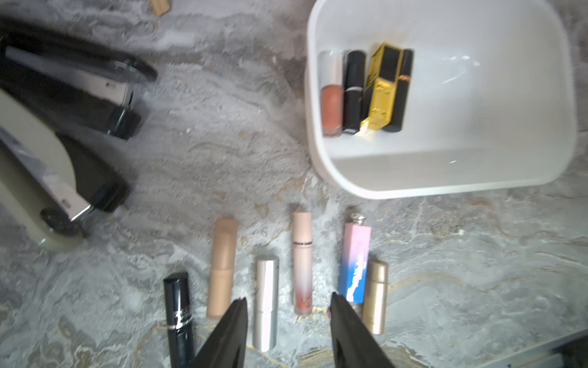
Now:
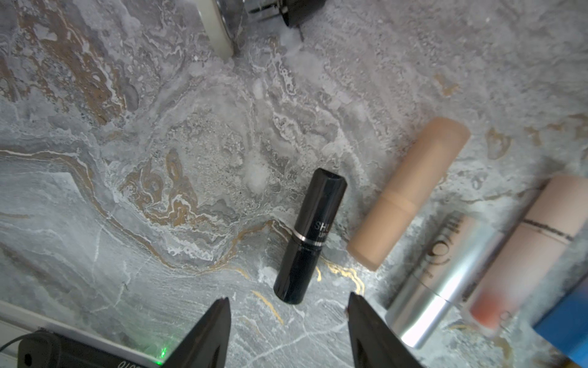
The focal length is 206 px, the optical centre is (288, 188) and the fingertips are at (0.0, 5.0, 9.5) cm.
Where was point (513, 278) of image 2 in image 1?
[299, 277]
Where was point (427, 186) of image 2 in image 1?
[230, 257]
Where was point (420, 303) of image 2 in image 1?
[256, 323]
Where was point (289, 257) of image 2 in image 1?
[171, 343]
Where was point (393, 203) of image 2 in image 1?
[217, 275]
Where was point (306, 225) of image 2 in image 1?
[171, 317]
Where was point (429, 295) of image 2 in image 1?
[258, 315]
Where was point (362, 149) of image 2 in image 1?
[193, 248]
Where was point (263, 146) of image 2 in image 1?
[129, 279]
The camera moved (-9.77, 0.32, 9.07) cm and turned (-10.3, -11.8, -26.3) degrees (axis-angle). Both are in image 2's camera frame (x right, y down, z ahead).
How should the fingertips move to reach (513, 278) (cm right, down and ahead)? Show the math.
In image 1: (299, 277)
Lens distortion: small
Without the rotation = (299, 277) rotated by (10.3, 11.8, 26.3) degrees = (308, 243)
Shift in x = 308 - 513 = -205 px
Pixels from centre = 308 - 288 = 20 px
Depth = (focal length · move right - pixels from centre · move ahead) / shift = (206 · (-9.77) - 20 · 9.07) / (-205) = (-2012.62 - 181.4) / (-205) = -2194.02 / (-205) = 10.7 cm
Right of the camera ≈ 11.7 cm
Down from the camera ≈ 4.4 cm
Offset = (right, down, depth) - fingertips = (11.7, 4.4, 10.7) - (0.0, 5.0, 9.5) = (11.7, -0.6, 1.2) cm
Between the fingers? no
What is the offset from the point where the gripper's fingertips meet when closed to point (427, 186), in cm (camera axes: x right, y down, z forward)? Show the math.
In image 1: (230, 257)
Lens distortion: small
Without the rotation = (230, 257) rotated by (10.3, 11.8, 26.3) degrees = (259, 196)
Shift in x = 259 - 427 = -168 px
Pixels from centre = 259 - 288 = -29 px
Depth = (focal length · move right - pixels from centre · move ahead) / shift = (206 · (-9.77) - (-29) · 9.07) / (-168) = (-2012.62 - (-263.03)) / (-168) = -1749.59 / (-168) = 10.4 cm
Right of the camera = (x - centre x) · depth / focal length = (427 - 288) · 10.4 / 206 = 7.0 cm
Down from the camera = (y - centre y) · depth / focal length = (186 - 188) · 10.4 / 206 = -0.1 cm
Offset = (right, down, depth) - fingertips = (7.0, -0.1, 10.4) - (0.0, 5.0, 9.5) = (7.0, -5.1, 0.9) cm
Between the fingers? no
